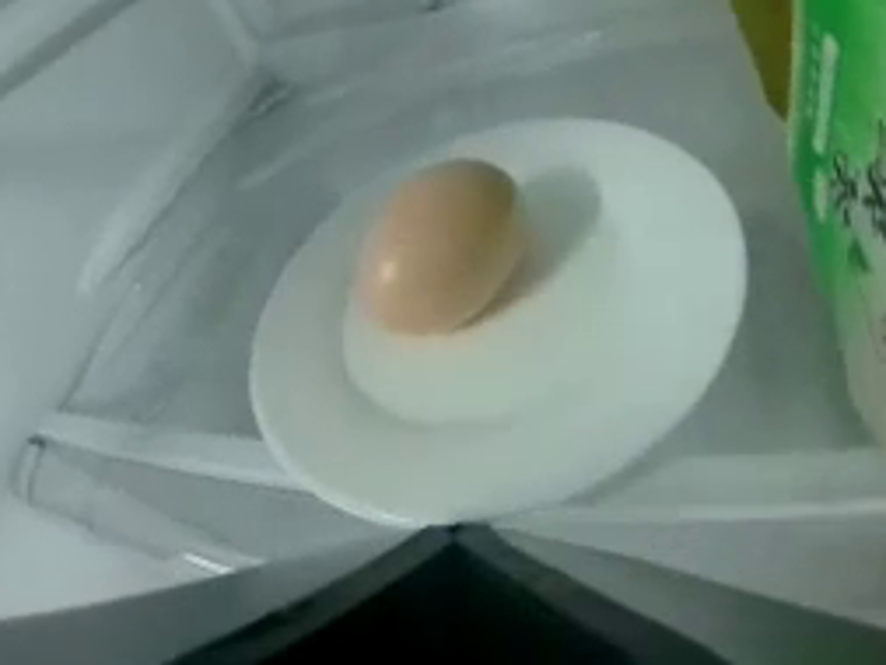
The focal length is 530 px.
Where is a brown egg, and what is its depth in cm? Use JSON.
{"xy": [443, 246], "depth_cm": 13.8}
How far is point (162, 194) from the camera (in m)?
0.275
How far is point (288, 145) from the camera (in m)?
0.325
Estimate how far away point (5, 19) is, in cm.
18.7
